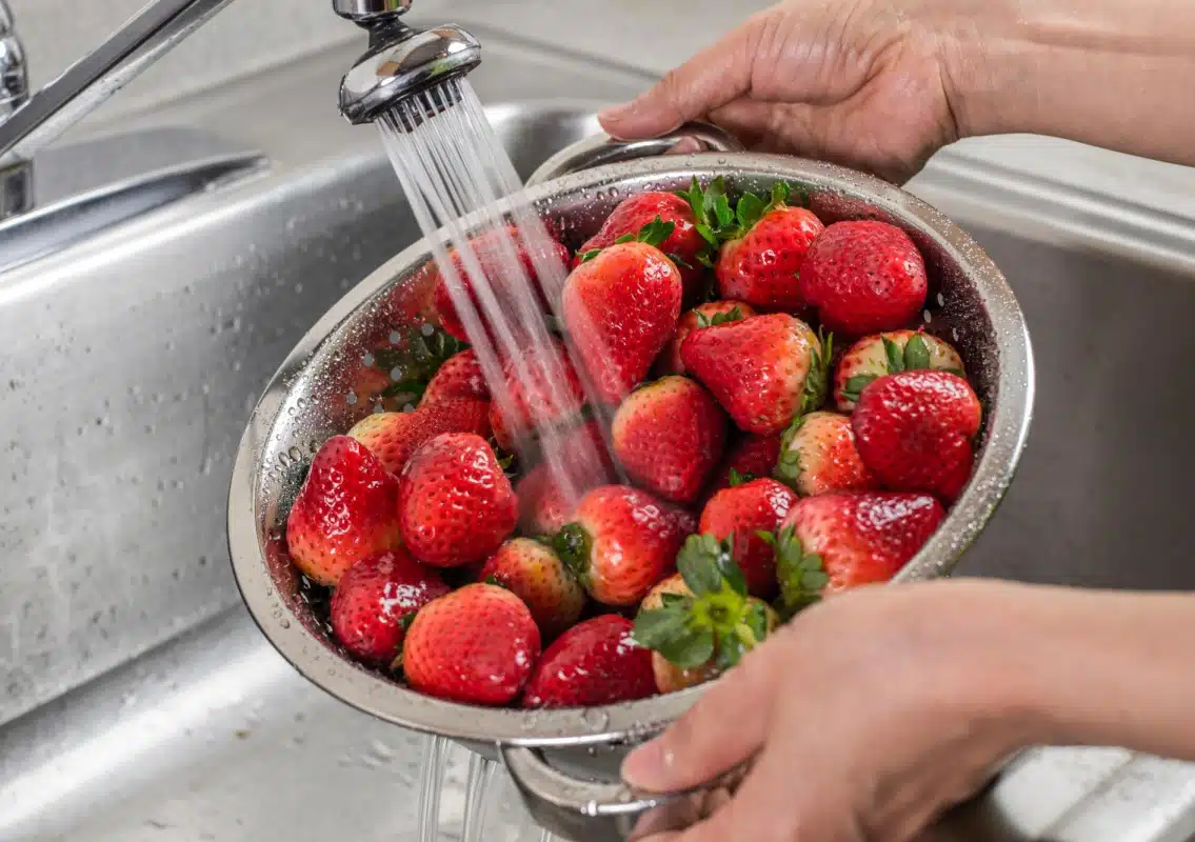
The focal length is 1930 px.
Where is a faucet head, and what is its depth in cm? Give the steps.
Location: (404, 67)
Edges: (341, 98), (470, 35)
Size in the image = √((470 - 341)² + (98 - 35)²) = 144 px
Actual size ≈ 4.4 cm
Distance from the camera = focal length · actual size / size in the image = 1930 · 4.4 / 144 = 59.0 cm
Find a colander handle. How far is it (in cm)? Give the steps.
Location: (630, 149)
Edges: (532, 174), (733, 135)
Size in the image = √((733 - 532)² + (174 - 135)²) = 205 px
Actual size ≈ 7.9 cm
Distance from the camera = focal length · actual size / size in the image = 1930 · 7.9 / 205 = 74.4 cm
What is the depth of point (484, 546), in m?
0.595
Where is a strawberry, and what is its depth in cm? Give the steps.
Location: (850, 541)
Edges: (776, 570), (940, 505)
Size in the image = √((940 - 776)² + (570 - 505)²) = 176 px
Actual size ≈ 5.1 cm
Distance from the camera = focal length · actual size / size in the image = 1930 · 5.1 / 176 = 55.9 cm
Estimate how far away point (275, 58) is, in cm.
93.1
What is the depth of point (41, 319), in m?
0.726
